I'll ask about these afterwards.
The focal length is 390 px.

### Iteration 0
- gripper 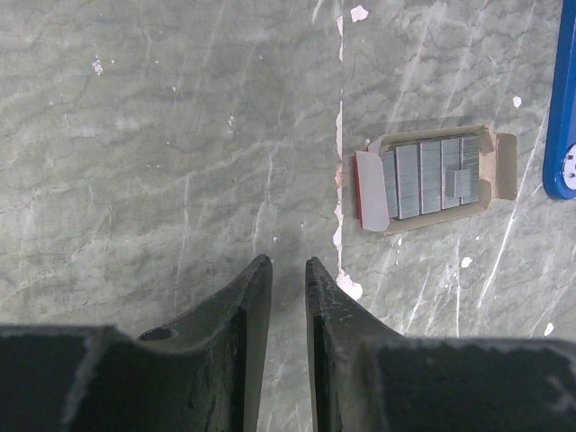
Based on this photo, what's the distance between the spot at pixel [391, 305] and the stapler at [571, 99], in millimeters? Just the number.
162
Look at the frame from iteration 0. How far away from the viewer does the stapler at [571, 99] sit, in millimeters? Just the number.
219

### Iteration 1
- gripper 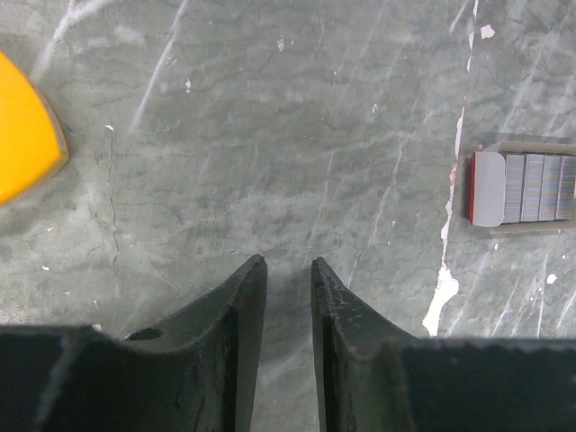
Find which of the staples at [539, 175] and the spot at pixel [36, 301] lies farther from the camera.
staples at [539, 175]
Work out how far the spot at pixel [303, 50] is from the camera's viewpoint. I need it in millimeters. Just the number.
150
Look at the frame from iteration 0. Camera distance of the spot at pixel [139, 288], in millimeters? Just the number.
144
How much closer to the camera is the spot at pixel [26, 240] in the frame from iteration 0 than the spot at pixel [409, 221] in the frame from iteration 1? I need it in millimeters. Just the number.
50
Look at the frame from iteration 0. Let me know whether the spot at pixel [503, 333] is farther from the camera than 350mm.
no
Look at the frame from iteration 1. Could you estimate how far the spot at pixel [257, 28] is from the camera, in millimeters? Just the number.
143
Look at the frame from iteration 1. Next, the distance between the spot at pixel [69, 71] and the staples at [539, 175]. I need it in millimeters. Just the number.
213
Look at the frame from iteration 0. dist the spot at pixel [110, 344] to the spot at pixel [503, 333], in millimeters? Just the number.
263
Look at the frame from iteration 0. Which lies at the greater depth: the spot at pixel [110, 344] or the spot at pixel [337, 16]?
spot at pixel [337, 16]
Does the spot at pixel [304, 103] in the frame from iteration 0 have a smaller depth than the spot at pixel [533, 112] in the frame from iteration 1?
yes
